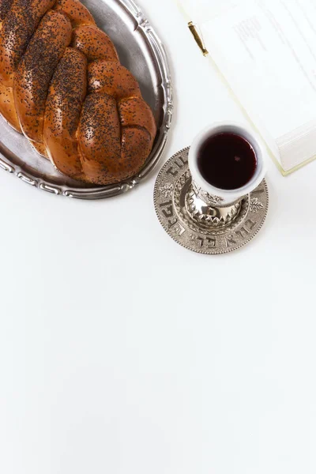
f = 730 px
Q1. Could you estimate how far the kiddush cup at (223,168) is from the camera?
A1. 64.5 cm

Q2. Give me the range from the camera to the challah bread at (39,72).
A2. 65.0 cm

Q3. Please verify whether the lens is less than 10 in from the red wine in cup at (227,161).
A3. no

